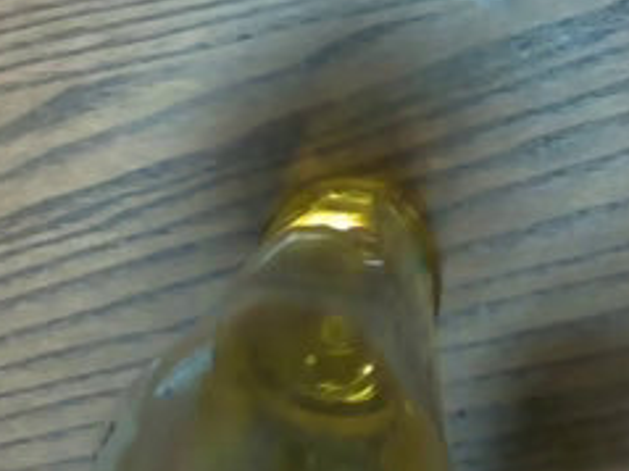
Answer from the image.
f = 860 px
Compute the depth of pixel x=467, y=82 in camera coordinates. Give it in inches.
8.1 in.
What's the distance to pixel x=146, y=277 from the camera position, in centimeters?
22.6 cm.
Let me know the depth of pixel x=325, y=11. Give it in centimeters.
20.8 cm.
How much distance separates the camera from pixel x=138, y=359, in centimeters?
23.1 cm.
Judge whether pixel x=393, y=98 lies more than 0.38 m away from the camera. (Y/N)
N.
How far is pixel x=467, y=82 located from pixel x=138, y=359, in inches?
4.4 in.
